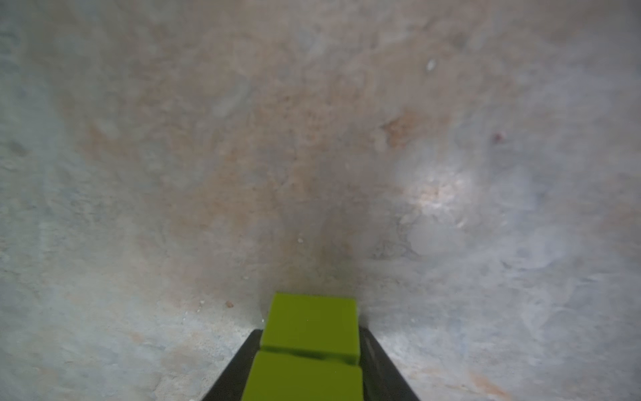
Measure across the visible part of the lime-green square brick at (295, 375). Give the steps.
True size: about 3.3 cm
Edge pixels: (249, 375), (361, 375)
Apparent size = 361 - 249 = 112 px
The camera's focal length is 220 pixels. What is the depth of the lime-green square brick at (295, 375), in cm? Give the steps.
Depth = focal length * true size / apparent size = 220 * 3.3 / 112 = 6.5 cm
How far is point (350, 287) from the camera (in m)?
0.08
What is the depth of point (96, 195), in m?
0.07
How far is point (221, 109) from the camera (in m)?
0.05
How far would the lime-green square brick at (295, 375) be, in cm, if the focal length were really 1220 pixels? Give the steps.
Depth = focal length * true size / apparent size = 1220 * 3.3 / 112 = 35.9 cm
